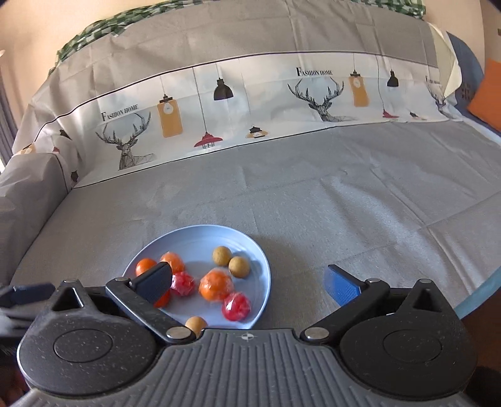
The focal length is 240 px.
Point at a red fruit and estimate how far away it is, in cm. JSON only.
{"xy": [237, 306], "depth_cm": 23.3}
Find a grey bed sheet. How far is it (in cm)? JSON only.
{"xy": [313, 203], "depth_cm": 38.3}
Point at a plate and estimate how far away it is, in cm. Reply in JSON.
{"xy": [200, 233], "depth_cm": 34.2}
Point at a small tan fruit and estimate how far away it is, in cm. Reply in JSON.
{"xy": [195, 324], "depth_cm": 21.0}
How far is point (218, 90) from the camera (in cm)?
61.7
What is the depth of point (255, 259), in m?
0.294
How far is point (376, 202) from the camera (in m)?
0.361
